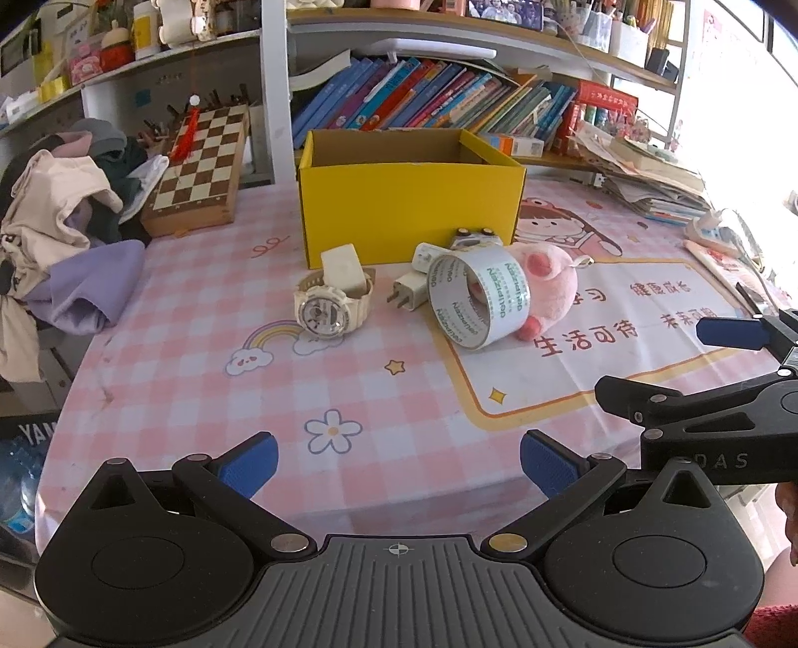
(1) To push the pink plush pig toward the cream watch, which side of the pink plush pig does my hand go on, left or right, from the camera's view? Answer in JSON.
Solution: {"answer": "right"}
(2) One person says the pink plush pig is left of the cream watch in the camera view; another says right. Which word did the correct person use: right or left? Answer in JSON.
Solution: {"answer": "right"}
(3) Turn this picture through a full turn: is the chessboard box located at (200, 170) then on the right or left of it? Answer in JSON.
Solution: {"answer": "left"}
